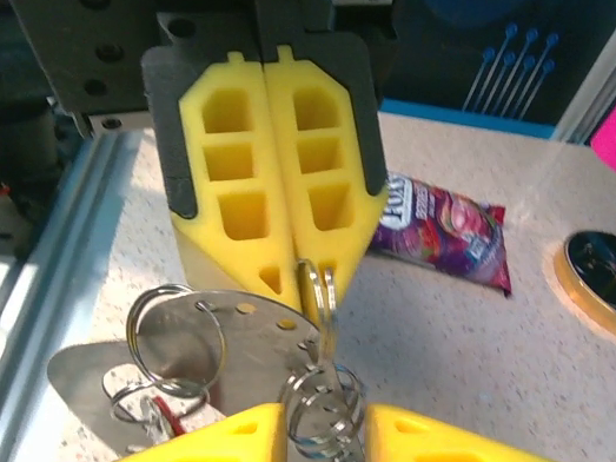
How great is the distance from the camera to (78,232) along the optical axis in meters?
0.391

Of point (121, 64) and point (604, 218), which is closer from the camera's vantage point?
point (121, 64)

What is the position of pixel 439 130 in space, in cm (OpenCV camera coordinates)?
(19.5, -14.8, 68.4)

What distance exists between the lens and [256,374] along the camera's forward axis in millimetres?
104

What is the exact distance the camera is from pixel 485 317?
39.9cm

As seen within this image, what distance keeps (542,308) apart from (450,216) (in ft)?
0.400

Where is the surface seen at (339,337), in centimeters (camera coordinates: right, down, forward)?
(2.4, 8.2, 34.9)

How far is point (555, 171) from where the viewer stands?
66.4 centimetres

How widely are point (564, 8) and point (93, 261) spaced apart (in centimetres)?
73.3

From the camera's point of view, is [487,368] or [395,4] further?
[487,368]

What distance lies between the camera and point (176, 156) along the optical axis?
0.330 feet

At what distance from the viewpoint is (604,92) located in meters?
0.750

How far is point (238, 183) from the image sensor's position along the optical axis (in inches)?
4.03

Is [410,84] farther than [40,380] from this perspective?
Yes

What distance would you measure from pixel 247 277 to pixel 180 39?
5.7 centimetres

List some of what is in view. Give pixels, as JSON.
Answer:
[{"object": "keyring", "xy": [319, 411]}]

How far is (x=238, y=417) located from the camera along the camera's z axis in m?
0.082

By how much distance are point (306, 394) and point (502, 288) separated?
0.372m
